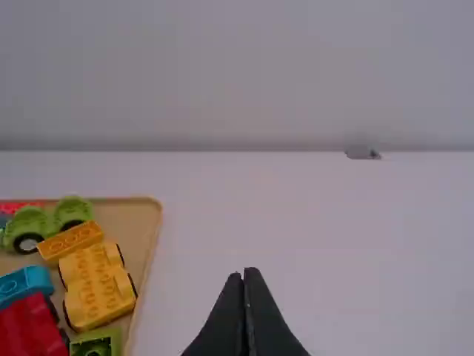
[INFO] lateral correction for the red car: left
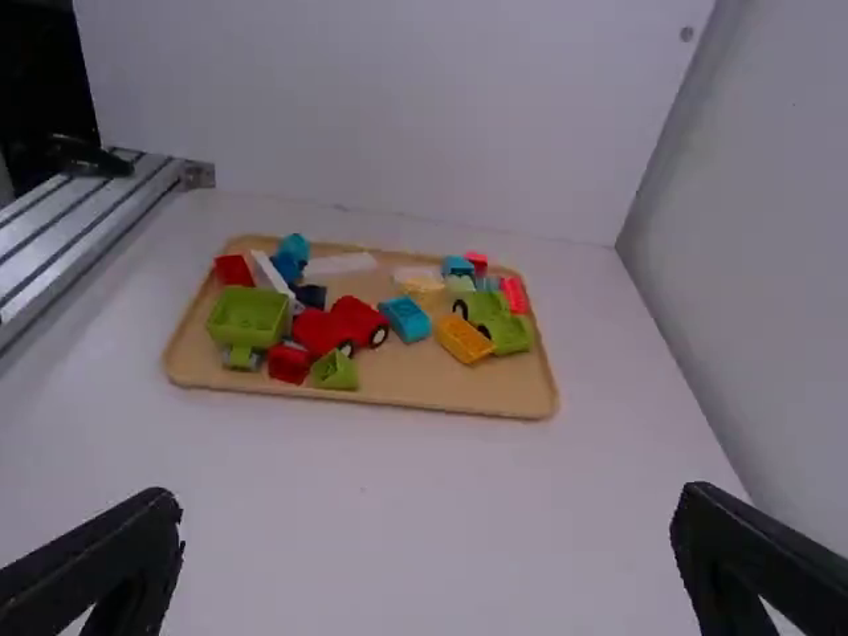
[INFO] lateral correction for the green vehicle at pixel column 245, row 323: left
